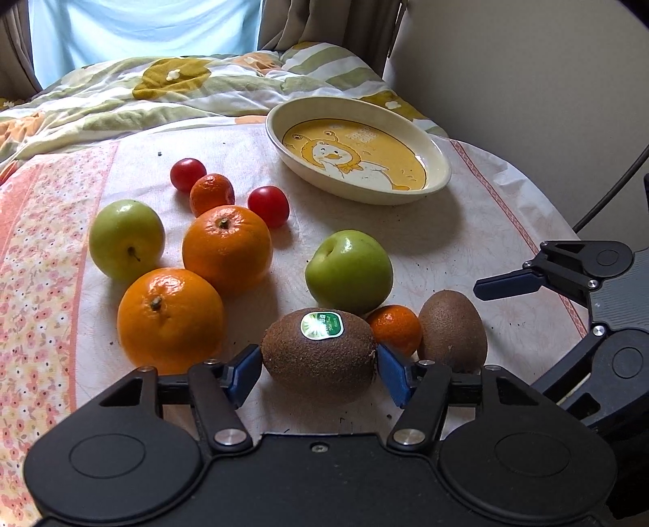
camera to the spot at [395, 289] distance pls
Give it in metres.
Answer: About 0.224 m
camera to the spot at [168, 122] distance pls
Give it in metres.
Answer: About 0.612 m
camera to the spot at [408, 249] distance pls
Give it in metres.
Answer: About 0.251 m
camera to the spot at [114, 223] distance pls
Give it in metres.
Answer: About 0.153 m
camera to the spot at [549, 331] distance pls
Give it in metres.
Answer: About 0.235 m
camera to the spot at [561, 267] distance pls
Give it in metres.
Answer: About 0.156 m
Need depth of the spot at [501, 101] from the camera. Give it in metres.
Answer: About 0.718 m
